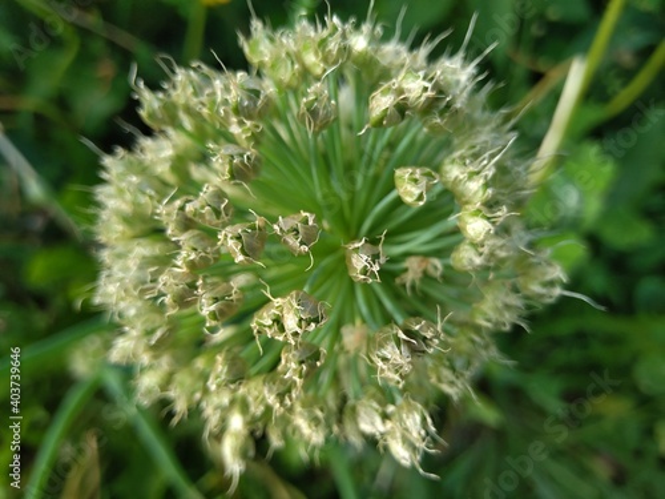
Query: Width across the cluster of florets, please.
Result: Approx. 0.060 m
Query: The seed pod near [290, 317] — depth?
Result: Approx. 0.115 m
